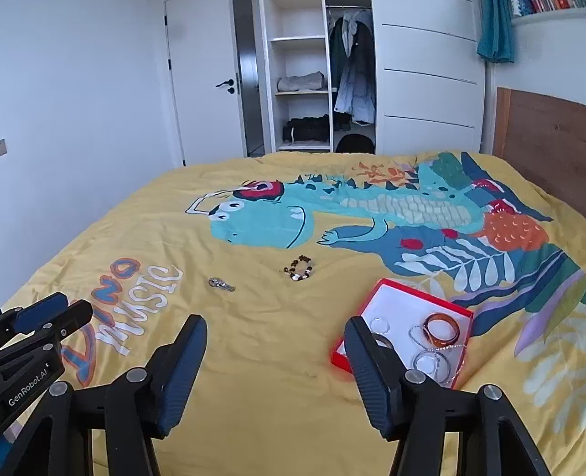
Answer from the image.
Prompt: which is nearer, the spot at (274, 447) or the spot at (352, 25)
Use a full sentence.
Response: Out of the spot at (274, 447) and the spot at (352, 25), closest to the camera is the spot at (274, 447).

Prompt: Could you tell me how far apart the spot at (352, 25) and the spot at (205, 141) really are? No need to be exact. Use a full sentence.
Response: A string stretched from the spot at (352, 25) to the spot at (205, 141) would measure 1.5 metres.

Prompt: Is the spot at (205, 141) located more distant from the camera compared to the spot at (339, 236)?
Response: Yes.

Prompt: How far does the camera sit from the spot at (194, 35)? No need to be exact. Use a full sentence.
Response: From where the picture was taken, the spot at (194, 35) is about 1.8 metres away.

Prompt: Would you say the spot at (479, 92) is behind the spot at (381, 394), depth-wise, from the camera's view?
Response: Yes.

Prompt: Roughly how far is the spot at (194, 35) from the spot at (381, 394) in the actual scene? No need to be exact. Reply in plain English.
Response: Straight-line distance, the spot at (194, 35) to the spot at (381, 394): 2.5 metres.

